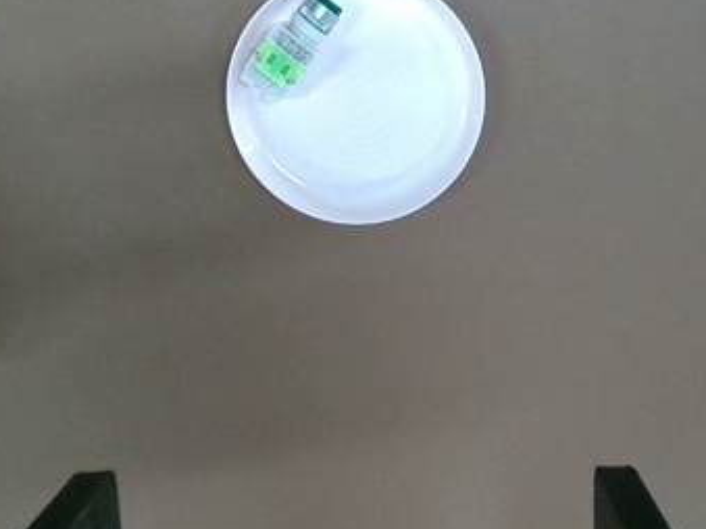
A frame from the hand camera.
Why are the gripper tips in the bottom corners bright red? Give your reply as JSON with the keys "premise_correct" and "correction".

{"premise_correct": false, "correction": "The gripper tips in the bottom corners are black, not bright red."}

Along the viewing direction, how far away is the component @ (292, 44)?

Roughly 546 mm.

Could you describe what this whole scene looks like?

A round, light-coloured dish sits on a plain brownish-grey surface, partly cut off by the top of the picture. A small clear and green object rests on it near its left side. Two dark gripper tips poke in at the bottom corners, and the rest of the surface is bare.

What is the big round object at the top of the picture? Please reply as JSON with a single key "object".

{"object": "white plate"}

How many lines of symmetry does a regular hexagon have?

A regular hexagon has six lines of symmetry.

